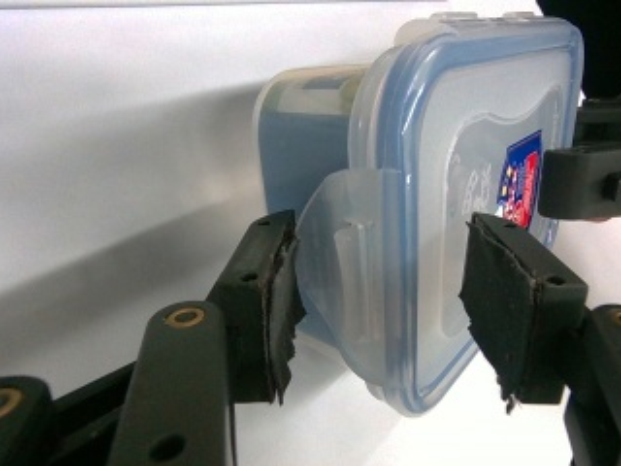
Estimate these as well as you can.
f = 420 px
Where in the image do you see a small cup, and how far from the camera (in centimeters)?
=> I can't see the small cup here.
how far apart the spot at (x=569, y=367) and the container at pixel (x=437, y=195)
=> 4.2 centimetres.
